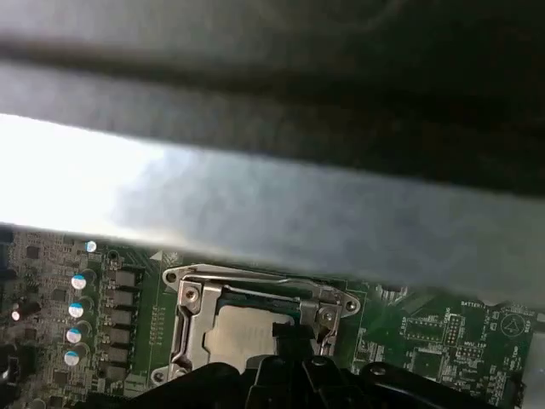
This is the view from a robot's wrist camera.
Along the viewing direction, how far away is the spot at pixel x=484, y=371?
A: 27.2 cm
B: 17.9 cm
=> B: 17.9 cm
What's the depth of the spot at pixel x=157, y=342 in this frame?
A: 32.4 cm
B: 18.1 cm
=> B: 18.1 cm
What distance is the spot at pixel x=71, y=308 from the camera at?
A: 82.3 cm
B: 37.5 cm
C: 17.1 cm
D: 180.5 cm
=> C: 17.1 cm
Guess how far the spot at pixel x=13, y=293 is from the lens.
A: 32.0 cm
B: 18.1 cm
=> B: 18.1 cm
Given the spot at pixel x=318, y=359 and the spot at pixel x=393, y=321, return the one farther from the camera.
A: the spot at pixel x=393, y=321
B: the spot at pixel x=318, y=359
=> A: the spot at pixel x=393, y=321
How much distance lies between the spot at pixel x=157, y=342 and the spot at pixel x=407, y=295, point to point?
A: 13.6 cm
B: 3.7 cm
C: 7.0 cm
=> A: 13.6 cm
